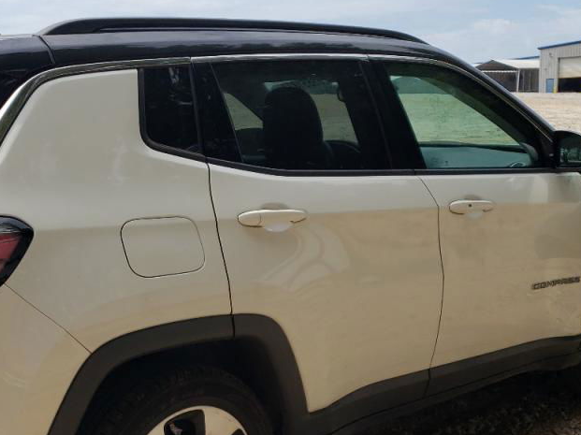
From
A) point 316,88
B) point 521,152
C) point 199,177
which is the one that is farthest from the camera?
point 521,152

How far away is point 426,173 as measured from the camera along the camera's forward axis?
367 centimetres

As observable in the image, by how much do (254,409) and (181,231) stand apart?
26.2 inches

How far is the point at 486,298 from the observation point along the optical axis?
12.6ft

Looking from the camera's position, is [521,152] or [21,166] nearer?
[21,166]

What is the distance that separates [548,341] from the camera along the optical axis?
4.22m

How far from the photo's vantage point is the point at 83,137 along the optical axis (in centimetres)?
266

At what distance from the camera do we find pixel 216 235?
2844 millimetres

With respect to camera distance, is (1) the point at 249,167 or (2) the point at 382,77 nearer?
(1) the point at 249,167

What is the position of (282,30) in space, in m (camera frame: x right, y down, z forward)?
(-0.03, -0.70, 3.53)

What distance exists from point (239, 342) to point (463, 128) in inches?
66.4

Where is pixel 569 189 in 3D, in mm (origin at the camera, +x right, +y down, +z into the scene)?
(1263, -123, 4293)

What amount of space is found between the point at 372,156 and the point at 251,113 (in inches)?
22.9

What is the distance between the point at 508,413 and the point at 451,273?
1.44m

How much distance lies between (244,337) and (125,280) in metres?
0.50

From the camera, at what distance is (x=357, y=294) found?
327 centimetres

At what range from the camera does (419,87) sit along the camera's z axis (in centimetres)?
388

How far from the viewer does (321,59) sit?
3510mm

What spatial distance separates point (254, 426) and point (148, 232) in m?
0.78

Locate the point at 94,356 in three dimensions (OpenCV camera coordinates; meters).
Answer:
(-0.54, 0.39, 2.54)

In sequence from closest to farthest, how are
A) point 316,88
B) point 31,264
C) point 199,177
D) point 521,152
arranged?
point 31,264 → point 199,177 → point 316,88 → point 521,152

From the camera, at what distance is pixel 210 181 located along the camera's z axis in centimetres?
290
